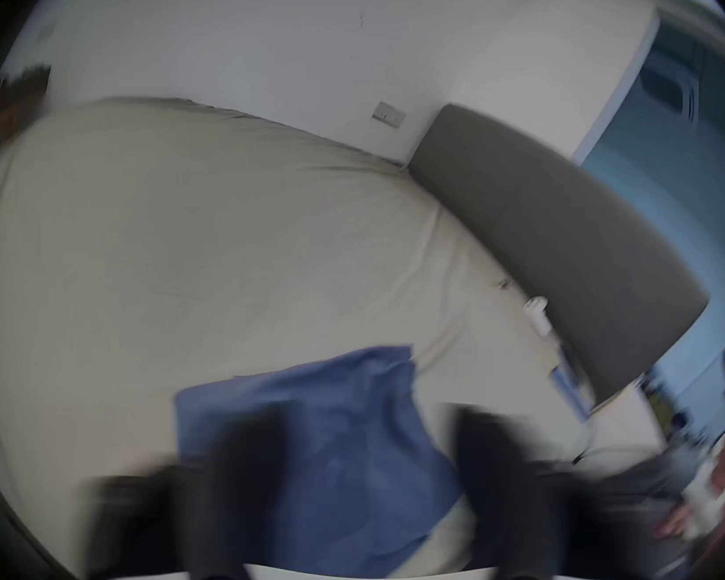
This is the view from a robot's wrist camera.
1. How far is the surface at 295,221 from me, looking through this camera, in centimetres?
45 centimetres
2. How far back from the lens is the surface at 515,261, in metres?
0.78 metres
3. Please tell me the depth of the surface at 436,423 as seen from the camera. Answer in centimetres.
27 centimetres
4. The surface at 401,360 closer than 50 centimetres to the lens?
Yes
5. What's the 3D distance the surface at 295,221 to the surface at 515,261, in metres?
0.75 metres
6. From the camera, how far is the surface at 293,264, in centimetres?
37 centimetres
